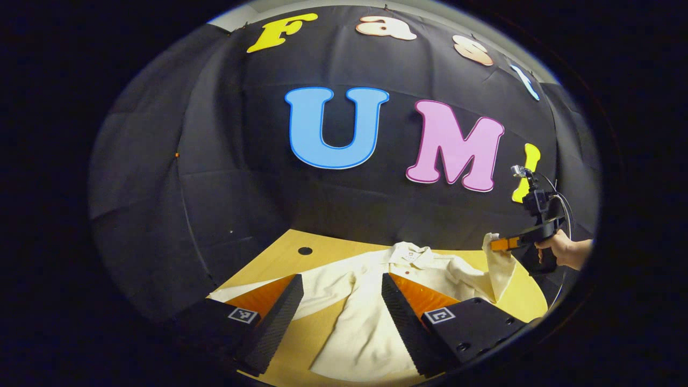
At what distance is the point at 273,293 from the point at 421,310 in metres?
0.102

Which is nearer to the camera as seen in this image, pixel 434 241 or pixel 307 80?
pixel 307 80

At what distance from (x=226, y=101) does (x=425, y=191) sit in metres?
0.888

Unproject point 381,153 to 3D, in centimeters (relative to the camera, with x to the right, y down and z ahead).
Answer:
(11.7, -15.8, 51.2)

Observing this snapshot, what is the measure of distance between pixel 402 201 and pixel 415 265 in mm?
253

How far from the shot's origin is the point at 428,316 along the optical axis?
6.1 cm

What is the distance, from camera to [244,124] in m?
0.545

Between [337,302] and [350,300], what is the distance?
0.033m

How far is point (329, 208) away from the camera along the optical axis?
0.625 metres

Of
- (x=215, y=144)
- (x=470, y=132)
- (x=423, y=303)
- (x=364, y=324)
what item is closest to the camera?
(x=423, y=303)

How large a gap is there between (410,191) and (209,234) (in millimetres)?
819

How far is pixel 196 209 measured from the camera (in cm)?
50.5

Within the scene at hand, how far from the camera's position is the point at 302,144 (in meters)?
0.530

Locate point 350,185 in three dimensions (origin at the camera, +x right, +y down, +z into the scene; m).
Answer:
(0.023, -0.047, 0.572)

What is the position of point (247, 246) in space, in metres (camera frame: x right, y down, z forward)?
(-0.464, 0.265, 0.705)

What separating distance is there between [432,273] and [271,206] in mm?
675

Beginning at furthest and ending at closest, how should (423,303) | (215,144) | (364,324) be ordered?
(215,144) > (364,324) > (423,303)

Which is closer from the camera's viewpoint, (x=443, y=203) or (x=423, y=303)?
(x=423, y=303)

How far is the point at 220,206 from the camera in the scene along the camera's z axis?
1.955 feet

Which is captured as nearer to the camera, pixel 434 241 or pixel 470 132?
pixel 470 132

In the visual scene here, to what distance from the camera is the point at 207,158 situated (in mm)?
517

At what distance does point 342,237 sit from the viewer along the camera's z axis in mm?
667

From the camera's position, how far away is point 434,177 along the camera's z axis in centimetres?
50.0
